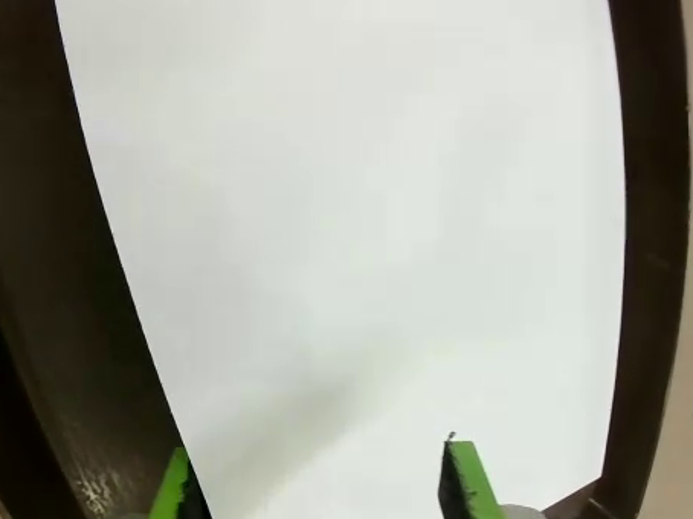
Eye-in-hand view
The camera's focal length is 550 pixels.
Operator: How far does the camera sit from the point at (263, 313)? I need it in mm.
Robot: 176 millimeters.
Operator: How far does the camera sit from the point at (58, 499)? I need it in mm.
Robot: 166 millimeters.
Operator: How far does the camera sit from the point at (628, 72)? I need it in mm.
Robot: 204 millimeters.
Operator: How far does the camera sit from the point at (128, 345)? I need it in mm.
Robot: 167 millimeters.
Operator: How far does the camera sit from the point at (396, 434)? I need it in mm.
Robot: 210 millimeters.
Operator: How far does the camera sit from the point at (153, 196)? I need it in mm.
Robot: 153 millimeters.
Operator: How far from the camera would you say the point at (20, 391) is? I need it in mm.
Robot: 155 millimeters.
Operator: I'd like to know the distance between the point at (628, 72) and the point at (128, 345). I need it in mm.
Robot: 220 millimeters.
